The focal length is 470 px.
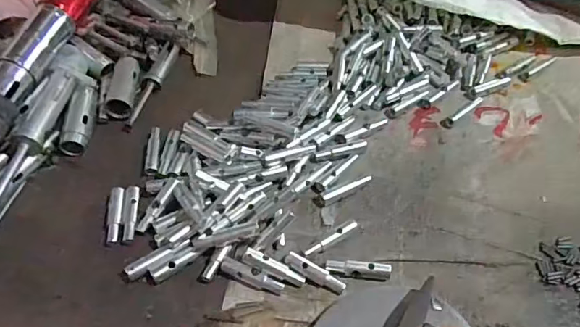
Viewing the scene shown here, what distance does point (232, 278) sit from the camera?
360 mm

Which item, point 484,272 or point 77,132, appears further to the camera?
point 77,132

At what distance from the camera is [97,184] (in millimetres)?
412

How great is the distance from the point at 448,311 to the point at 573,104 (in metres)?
0.300

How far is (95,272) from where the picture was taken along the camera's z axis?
368 millimetres

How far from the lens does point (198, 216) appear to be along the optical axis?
36.7cm

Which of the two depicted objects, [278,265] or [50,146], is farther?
[50,146]

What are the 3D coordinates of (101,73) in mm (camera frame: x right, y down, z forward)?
(-192, -91, 491)

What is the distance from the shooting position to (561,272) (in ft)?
1.198

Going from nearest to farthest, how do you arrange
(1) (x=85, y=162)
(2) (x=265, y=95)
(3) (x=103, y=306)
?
(3) (x=103, y=306)
(1) (x=85, y=162)
(2) (x=265, y=95)

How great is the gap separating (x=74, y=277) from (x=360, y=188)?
0.792ft

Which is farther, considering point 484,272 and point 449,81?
point 449,81

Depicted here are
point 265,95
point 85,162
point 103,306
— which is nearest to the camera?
point 103,306

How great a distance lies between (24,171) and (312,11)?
1.184 ft

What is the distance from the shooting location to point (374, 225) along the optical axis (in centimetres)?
39.3

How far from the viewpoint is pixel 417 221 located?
1.299 feet

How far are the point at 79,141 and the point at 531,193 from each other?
0.413m

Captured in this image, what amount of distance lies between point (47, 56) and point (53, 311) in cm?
23.9

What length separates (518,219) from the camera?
1.311ft

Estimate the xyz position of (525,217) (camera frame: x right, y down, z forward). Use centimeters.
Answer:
(20.7, 4.8, 40.0)

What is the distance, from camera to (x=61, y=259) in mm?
377

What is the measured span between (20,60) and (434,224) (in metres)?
0.389

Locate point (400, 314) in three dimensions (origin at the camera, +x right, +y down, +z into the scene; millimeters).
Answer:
(79, 108, 329)
